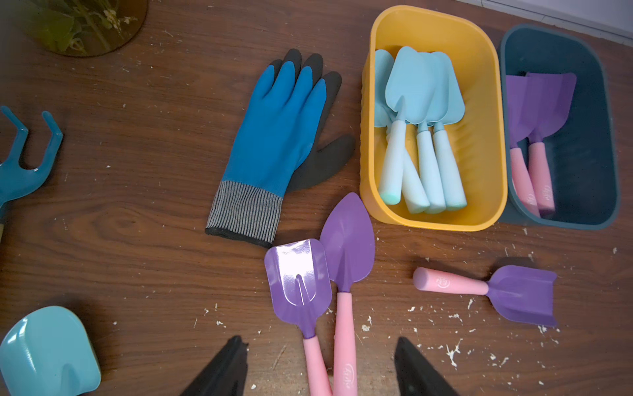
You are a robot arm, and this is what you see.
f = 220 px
### left or right of the jaws: the yellow box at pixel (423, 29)
right

### Would lining up on the pink handle at pixel (429, 279) mean heading right?
yep

### Find the gripper-frame vertical offset from the pointing axis to the yellow box. A rough figure will do. Write numbers in words.
sixteen centimetres up

### From the tips of the fingers, how far forward along the approach axis is the yellow box? A rough figure will do. Write numbers in words.
twenty-nine centimetres

